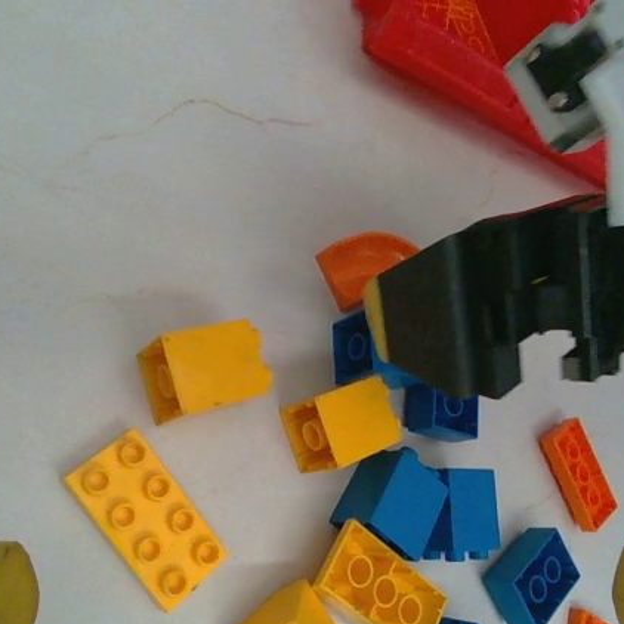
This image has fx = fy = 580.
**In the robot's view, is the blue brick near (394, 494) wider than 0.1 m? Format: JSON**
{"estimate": false}

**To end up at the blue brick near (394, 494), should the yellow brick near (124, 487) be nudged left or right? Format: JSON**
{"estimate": "right"}

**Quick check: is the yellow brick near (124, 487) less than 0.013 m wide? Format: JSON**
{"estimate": false}

